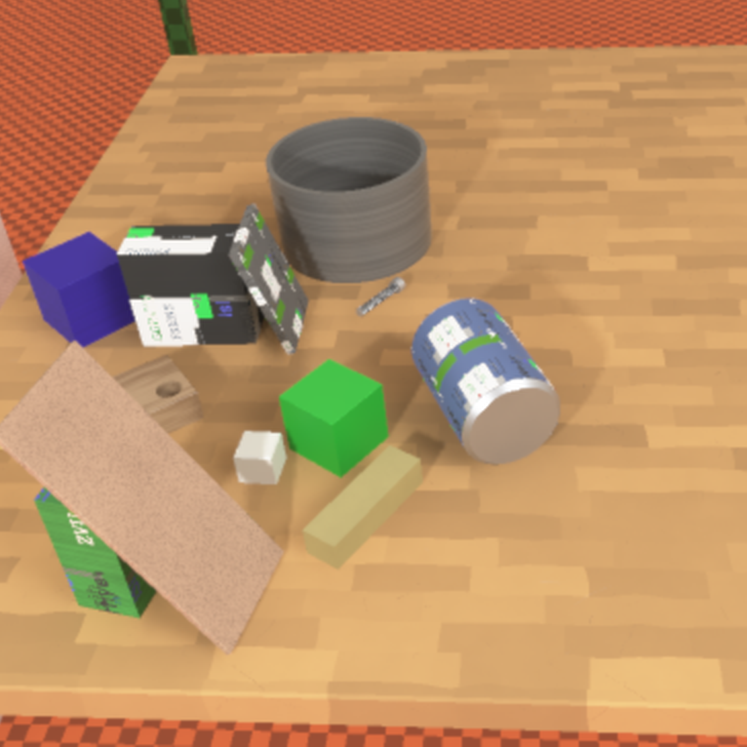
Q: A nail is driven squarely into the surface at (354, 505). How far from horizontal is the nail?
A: Approximately 89°
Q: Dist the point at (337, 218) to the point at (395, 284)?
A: Approximately 74 millimetres
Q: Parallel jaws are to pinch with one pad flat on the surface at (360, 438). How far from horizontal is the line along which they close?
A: Approximately 0°
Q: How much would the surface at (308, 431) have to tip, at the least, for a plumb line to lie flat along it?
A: Approximately 0°
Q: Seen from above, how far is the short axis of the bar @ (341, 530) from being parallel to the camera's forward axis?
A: Approximately 52°
